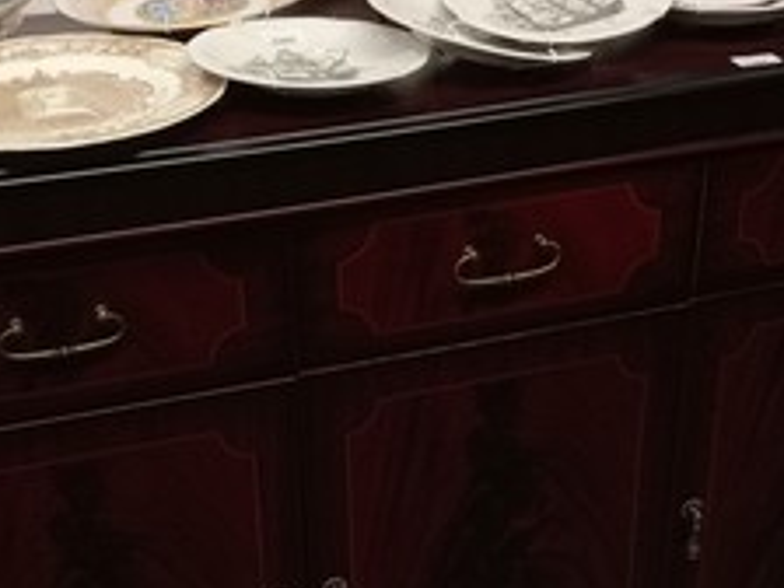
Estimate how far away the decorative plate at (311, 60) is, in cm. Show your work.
Endpoints: (188, 54), (433, 54)
Real span: about 22.9 cm
Apparent span = 433 - 188 = 245 px
Focal length: about 1330 px
Depth = focal length * real span / apparent span = 1330 * 22.9 / 245 = 124.3 cm
